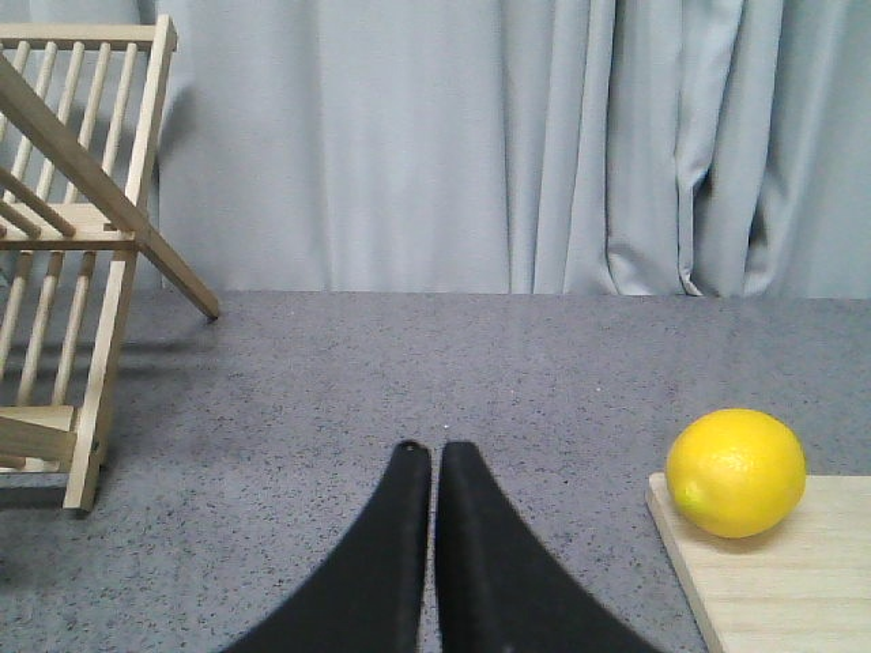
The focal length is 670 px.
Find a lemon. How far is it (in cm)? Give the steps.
Position in the image: (736, 470)
Endpoints: (736, 408), (736, 536)
Size in the image = 536 − 408 = 128 px
Physical size ≈ 6.8 cm
Depth = focal length × physical size ÷ size in the image = 670 × 6.8 ÷ 128 = 35.6 cm
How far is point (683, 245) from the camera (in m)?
0.694
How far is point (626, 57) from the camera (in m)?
0.629
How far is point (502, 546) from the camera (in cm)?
7.6
